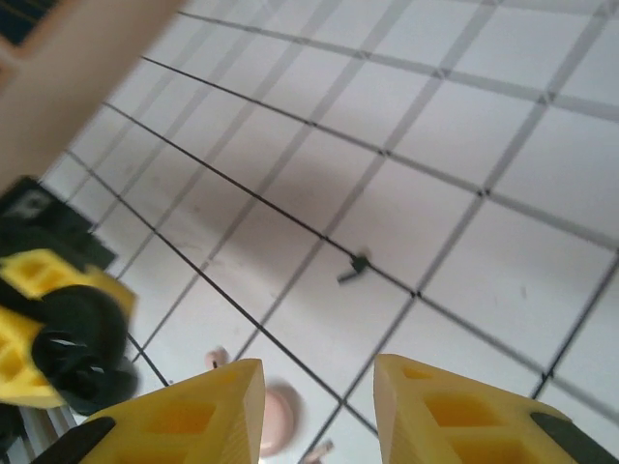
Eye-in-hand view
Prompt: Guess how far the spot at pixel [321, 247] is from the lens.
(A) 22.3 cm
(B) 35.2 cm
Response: B

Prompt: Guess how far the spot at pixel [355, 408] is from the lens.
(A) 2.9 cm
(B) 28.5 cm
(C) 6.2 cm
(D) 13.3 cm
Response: B

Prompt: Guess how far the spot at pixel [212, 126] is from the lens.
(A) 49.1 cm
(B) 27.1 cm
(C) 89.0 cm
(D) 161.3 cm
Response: A

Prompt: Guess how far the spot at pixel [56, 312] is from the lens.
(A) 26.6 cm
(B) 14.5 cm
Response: B

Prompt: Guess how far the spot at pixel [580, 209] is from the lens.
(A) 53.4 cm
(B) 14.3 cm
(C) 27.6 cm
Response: C

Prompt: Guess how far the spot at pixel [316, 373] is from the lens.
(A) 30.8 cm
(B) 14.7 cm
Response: A

